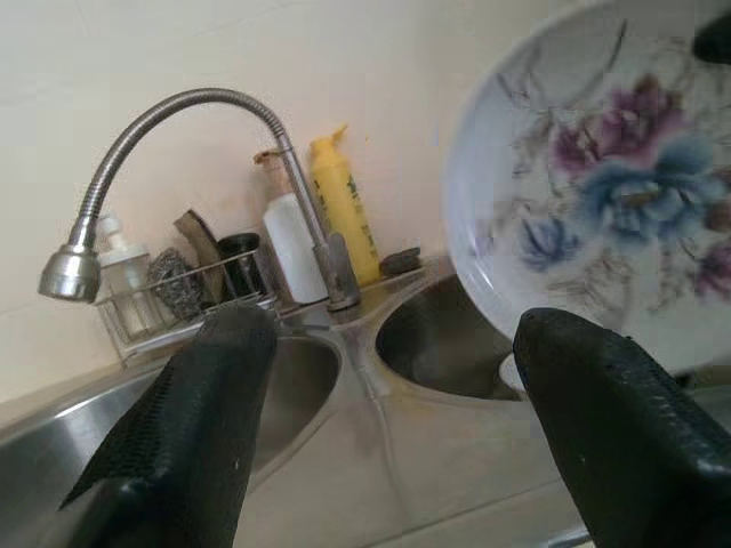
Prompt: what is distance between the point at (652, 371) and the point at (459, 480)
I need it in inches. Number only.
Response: 5.4

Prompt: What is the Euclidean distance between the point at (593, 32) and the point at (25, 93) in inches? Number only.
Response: 24.8

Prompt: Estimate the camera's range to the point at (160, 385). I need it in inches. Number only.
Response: 2.7

